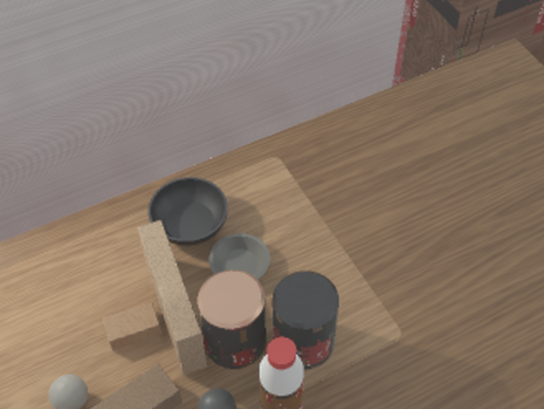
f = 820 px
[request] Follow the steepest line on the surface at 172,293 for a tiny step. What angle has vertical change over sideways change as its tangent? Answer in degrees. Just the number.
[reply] 1
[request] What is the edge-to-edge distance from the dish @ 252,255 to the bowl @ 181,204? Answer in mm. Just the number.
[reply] 9
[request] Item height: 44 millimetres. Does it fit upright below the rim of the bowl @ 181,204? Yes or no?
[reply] No.
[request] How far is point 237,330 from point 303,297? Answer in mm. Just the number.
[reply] 81
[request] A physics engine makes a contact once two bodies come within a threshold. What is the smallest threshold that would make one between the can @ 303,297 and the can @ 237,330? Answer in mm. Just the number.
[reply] 8
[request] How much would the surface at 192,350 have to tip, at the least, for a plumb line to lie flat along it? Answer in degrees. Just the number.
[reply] 0
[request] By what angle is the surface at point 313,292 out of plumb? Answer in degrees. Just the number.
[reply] 90
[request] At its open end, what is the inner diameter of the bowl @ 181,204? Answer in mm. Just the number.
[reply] 96
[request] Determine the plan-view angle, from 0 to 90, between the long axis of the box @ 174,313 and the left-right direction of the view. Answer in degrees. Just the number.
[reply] 69
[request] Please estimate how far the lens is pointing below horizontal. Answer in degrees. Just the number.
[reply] 54
